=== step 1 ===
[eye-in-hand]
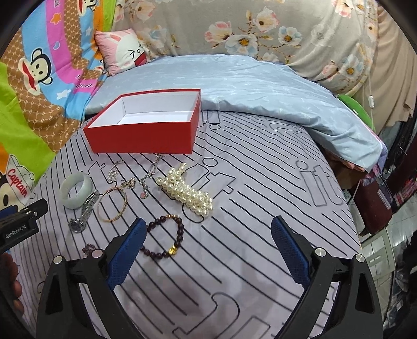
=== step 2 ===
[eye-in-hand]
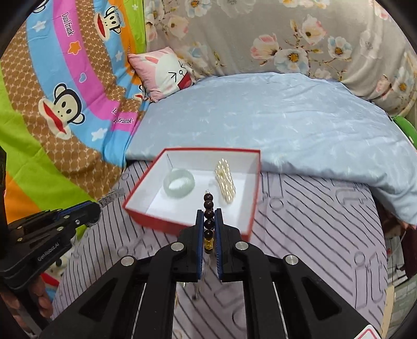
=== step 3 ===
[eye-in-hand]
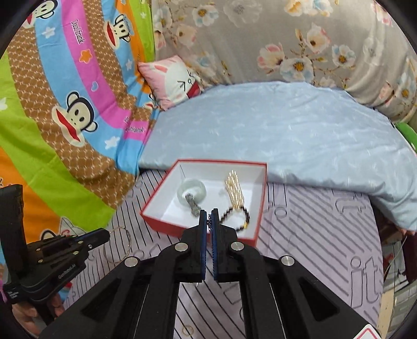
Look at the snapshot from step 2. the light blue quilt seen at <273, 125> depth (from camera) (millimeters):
424
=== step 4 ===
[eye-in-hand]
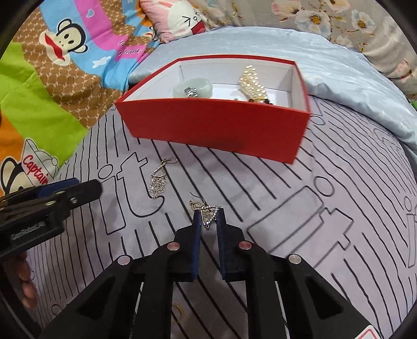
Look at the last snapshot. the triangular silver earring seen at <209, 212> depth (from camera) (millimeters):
142
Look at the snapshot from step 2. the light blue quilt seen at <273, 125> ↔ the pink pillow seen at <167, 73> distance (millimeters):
709
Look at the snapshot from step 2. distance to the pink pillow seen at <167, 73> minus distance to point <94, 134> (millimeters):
319
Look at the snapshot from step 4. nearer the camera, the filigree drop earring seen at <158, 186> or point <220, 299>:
point <220, 299>
